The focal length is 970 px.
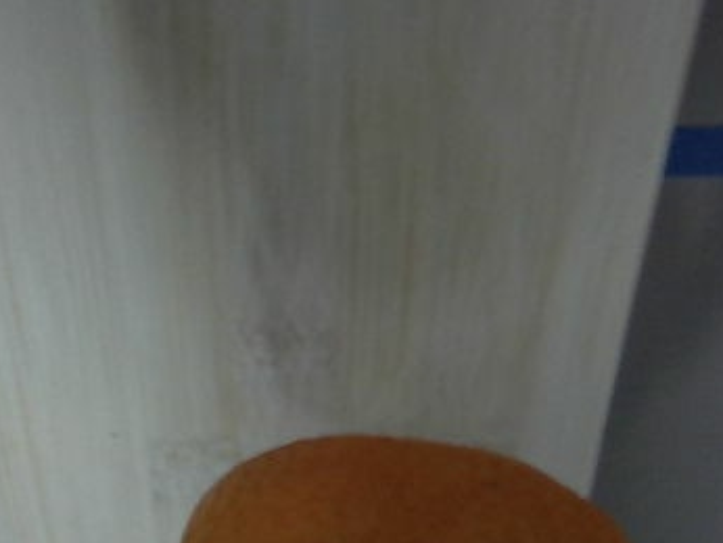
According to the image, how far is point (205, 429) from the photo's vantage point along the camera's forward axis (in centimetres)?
19.5

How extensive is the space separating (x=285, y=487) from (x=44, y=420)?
0.08 metres

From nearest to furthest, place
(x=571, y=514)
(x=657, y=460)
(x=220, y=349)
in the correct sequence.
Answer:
(x=571, y=514) < (x=220, y=349) < (x=657, y=460)

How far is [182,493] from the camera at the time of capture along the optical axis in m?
0.20

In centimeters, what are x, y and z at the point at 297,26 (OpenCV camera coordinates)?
(-1.0, -3.8, 15.3)

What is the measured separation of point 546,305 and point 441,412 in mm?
31

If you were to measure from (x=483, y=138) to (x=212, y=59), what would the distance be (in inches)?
1.82

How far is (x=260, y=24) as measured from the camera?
6.00 inches

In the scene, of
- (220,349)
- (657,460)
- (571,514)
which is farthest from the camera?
(657,460)

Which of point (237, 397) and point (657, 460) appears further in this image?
point (657, 460)

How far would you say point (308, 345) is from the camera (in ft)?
0.61

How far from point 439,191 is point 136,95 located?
0.05m

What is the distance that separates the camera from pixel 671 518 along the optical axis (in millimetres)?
223

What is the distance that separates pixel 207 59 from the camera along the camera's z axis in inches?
6.11

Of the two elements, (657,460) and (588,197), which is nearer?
(588,197)

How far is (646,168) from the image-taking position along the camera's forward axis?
6.57 inches

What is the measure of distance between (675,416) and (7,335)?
0.14 metres

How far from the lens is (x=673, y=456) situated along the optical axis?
0.699 feet

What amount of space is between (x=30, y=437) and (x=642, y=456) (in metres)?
0.13

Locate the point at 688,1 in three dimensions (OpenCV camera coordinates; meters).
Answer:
(0.050, -0.041, 0.152)

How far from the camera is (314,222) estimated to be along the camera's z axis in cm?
17.1

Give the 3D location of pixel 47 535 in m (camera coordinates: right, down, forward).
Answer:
(-0.070, 0.059, 0.211)

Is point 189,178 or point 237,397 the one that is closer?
point 189,178
